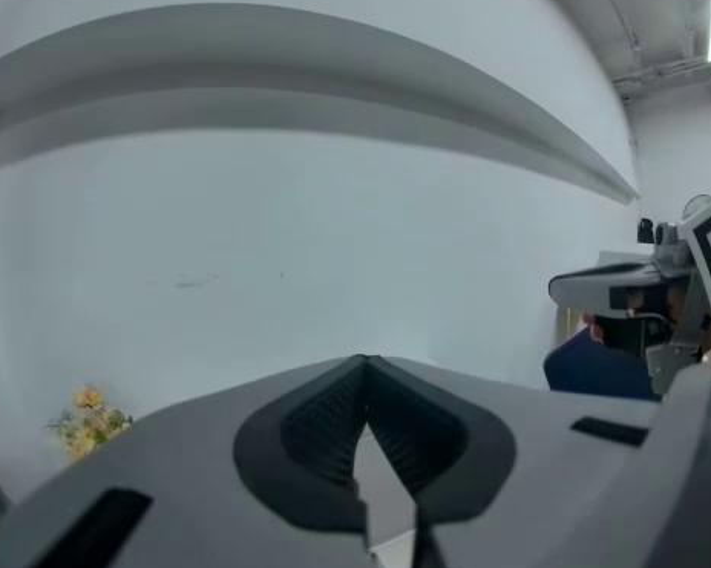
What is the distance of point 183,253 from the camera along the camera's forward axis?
13.98 inches

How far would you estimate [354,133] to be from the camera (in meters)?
0.429

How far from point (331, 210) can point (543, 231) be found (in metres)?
0.918

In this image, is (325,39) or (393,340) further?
(393,340)

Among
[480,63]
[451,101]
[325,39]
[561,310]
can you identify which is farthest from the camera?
[561,310]

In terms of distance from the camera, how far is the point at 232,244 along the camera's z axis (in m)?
0.386

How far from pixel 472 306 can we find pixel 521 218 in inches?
15.75

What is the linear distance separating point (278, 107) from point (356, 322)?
1.572 ft

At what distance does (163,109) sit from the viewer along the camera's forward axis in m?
0.276

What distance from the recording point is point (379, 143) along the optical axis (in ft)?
1.492

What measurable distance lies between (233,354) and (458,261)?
1.941 feet

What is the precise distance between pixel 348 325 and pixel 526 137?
3.213 ft

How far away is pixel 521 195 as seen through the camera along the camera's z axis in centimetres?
69.9

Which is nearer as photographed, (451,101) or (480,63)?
(480,63)

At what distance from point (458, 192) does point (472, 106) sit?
10.99 inches

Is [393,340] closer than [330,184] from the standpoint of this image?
No

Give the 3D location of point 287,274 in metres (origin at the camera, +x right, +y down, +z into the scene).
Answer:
(-0.131, -0.016, 0.437)

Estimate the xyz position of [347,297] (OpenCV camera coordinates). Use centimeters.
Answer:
(-1.8, 3.0, 49.5)

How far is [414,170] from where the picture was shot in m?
0.503

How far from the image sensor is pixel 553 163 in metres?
0.797

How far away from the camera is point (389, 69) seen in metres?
0.370

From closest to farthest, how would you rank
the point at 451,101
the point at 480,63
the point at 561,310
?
the point at 480,63
the point at 451,101
the point at 561,310

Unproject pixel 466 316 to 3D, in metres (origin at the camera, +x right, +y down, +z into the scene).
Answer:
(0.332, 0.103, 0.662)
